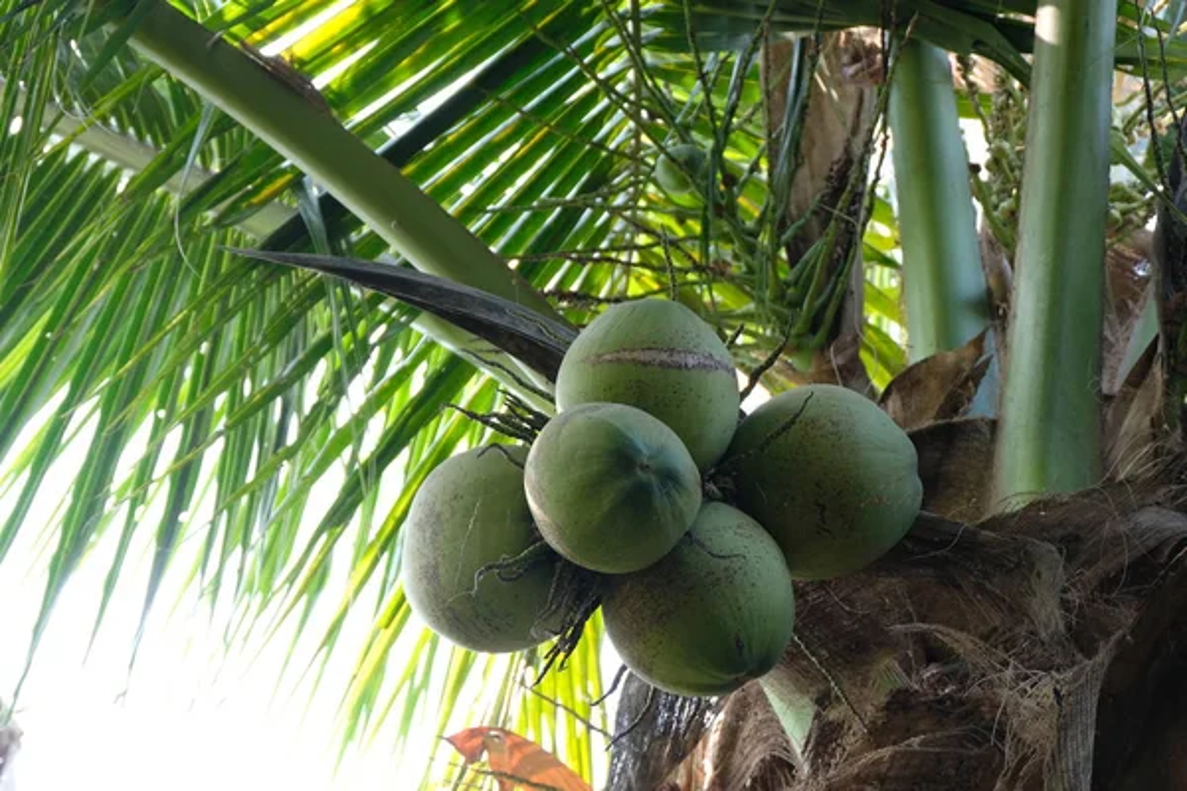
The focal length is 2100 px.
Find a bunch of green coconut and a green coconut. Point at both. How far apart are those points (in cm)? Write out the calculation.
Bunch of green coconut: pixel (661, 509), depth ≈ 206.6 cm
Green coconut: pixel (471, 542), depth ≈ 220.3 cm
Offset in the image plane ≈ 19.9 cm
Depth offset = 220.3 - 206.6 = 13.7 cm
Straight-line distance = √(offset in the image plane² + depth offset²) = √(19.9² + 13.7²) = 24.2 cm
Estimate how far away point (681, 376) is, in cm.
221.1
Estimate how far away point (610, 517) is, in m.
2.054
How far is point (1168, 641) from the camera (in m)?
2.369
